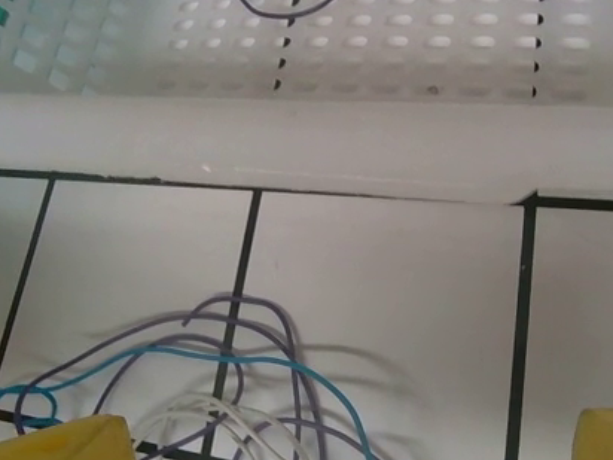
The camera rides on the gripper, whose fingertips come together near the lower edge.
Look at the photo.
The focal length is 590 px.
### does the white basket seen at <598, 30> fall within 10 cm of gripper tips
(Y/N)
N

